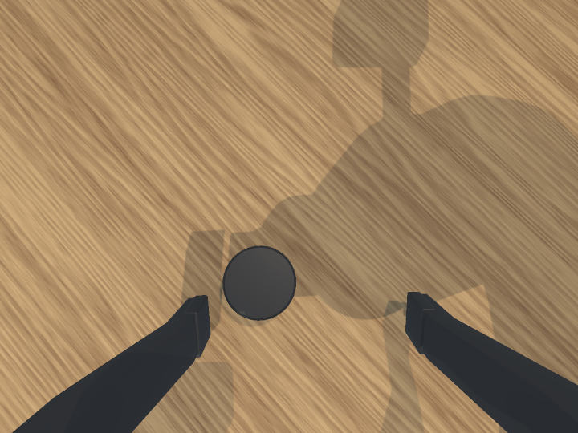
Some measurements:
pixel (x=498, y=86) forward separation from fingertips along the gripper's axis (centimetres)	7.4
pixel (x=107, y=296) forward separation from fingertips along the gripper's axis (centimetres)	0.6
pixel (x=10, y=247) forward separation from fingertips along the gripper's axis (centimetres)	1.2
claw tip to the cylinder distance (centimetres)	3.2
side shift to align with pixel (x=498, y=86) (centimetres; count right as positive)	13.2
